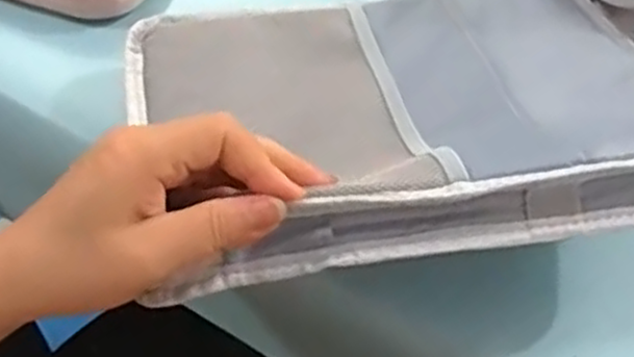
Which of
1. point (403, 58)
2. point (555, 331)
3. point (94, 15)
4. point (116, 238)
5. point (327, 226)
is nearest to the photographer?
point (116, 238)

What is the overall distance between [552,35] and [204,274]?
0.839 ft

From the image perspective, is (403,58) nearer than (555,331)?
No

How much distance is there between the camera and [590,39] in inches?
18.10

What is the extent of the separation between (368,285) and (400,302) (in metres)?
0.020

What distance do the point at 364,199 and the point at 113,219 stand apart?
0.105 m

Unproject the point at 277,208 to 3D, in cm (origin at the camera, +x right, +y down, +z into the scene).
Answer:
(-1.6, 1.2, 32.5)

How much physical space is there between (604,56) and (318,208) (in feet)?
0.684

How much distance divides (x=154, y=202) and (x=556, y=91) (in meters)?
0.224

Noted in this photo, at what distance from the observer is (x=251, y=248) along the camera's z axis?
13.41 inches

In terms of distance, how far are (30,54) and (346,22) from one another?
0.208m

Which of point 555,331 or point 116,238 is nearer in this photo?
point 116,238

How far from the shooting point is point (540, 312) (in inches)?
16.09

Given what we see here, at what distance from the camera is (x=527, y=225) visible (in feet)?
1.168

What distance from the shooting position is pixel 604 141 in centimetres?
36.6

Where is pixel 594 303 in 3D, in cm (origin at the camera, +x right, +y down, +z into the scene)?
(14.4, 6.4, 41.2)

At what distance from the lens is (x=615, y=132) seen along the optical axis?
14.71 inches

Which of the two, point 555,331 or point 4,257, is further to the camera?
point 555,331

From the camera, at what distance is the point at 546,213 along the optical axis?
35.8cm

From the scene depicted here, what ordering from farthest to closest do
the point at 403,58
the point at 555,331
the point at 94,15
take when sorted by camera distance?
the point at 94,15 > the point at 403,58 > the point at 555,331

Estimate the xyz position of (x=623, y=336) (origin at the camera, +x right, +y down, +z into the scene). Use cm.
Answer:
(15.6, 8.1, 40.7)

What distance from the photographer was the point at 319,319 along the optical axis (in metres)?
0.439

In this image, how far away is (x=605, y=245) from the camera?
1.394 feet
